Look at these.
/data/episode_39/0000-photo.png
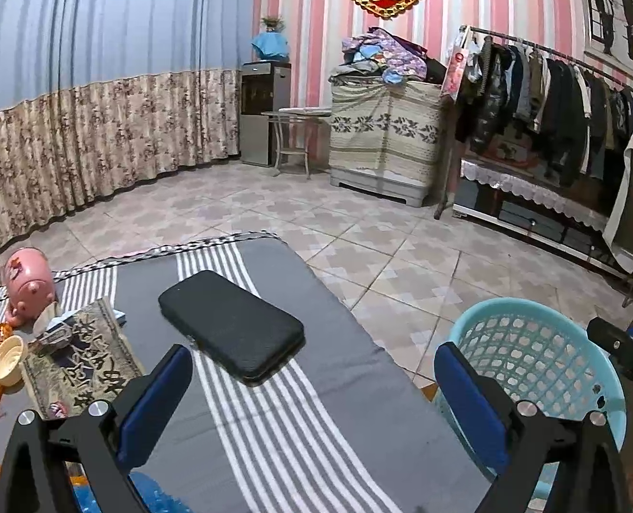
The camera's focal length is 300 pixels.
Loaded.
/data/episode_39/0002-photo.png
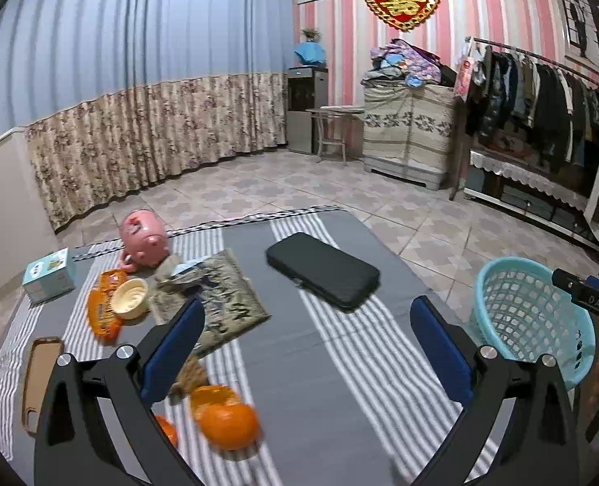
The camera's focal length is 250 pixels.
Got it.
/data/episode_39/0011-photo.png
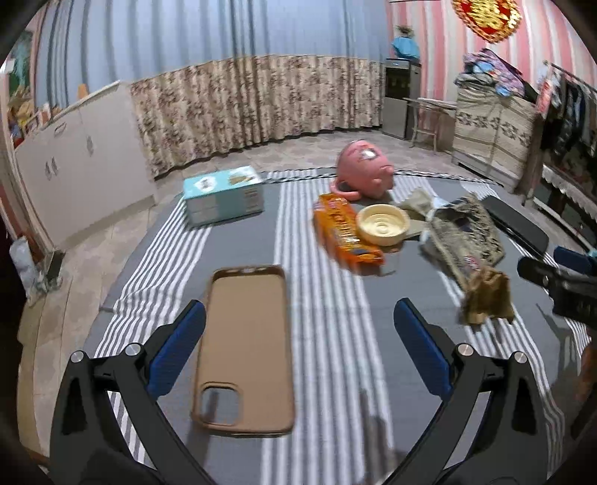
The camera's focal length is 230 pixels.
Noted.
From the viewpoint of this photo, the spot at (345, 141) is 2.2 metres away.
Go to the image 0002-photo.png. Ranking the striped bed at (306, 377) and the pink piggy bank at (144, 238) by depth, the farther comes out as the pink piggy bank.
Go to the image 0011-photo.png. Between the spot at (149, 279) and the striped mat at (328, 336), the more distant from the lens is the spot at (149, 279).
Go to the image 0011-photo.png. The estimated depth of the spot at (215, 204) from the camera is 0.3 metres.
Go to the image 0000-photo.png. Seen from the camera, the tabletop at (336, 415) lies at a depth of 0.2 metres.
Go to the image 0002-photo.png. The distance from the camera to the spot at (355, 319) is 0.3 metres.
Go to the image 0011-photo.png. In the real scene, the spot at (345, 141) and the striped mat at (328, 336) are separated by 2.4 metres, point to point.
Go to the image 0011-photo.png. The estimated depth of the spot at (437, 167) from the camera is 1.7 metres.
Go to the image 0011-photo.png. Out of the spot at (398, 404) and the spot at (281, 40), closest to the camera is the spot at (398, 404).
